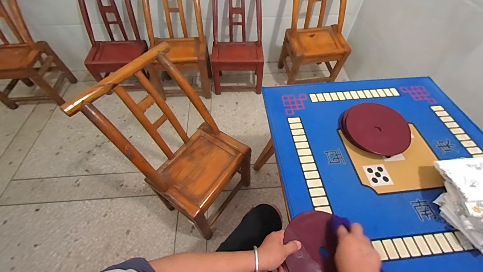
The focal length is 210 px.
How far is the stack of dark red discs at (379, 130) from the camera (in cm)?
67.6
